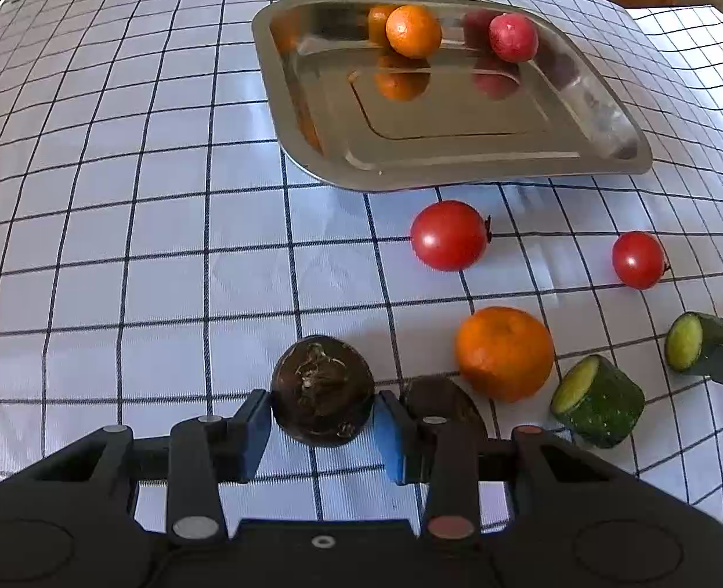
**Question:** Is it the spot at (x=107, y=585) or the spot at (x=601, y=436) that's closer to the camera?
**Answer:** spot at (x=107, y=585)

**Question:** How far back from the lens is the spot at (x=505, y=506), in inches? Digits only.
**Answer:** 6.4

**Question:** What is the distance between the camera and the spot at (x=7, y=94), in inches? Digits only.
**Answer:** 9.0

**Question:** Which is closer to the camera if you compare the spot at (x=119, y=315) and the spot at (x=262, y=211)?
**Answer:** spot at (x=119, y=315)

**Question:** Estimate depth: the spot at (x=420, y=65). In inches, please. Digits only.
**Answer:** 11.1

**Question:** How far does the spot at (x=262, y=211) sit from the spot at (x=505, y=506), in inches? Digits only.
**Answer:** 7.1

